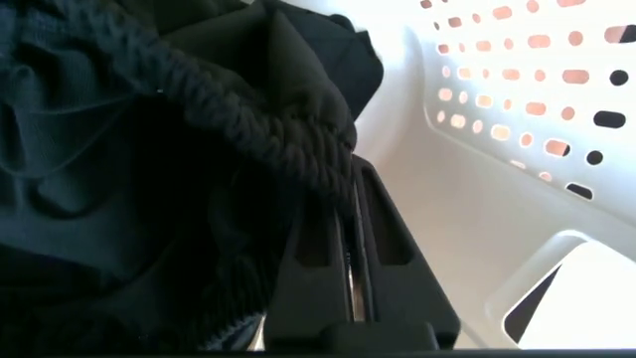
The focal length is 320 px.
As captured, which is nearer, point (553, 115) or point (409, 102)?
point (553, 115)

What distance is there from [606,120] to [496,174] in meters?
0.11

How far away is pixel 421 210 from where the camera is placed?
0.41m

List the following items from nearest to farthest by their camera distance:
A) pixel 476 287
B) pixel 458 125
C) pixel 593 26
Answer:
pixel 593 26, pixel 476 287, pixel 458 125

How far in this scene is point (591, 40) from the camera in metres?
0.27

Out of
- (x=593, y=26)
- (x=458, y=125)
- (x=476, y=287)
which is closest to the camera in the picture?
(x=593, y=26)

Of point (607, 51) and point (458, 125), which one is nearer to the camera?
point (607, 51)

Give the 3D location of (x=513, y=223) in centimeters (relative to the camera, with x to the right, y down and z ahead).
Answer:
(20.6, 4.8, 33.2)

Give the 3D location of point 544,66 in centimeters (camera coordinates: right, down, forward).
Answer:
(22.6, -10.9, 31.4)

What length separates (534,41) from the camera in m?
0.31

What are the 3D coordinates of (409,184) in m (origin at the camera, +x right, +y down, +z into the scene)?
(0.134, 0.011, 0.453)

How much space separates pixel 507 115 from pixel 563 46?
0.09 metres

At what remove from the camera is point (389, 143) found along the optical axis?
0.51m

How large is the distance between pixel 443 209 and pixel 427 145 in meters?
0.11

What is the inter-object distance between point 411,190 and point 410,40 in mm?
213

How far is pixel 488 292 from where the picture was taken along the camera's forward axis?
12.05 inches

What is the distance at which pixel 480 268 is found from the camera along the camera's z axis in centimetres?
32.6

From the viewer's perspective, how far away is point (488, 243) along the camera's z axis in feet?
1.11

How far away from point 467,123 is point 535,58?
0.375 ft

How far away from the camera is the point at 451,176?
0.42 metres

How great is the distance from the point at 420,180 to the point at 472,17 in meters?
0.20

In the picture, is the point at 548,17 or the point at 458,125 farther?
the point at 458,125

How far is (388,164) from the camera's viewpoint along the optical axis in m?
0.50
